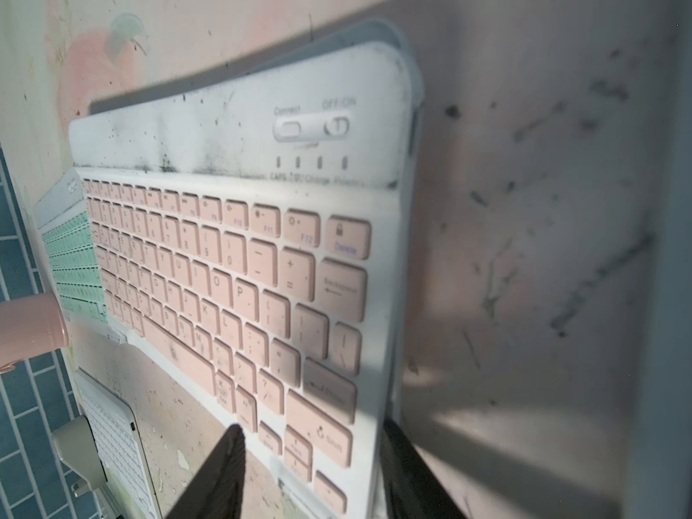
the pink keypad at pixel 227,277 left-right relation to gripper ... left
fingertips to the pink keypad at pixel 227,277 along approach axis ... 43 millimetres
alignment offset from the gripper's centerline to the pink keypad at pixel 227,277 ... 33 millimetres left; 31 millimetres up
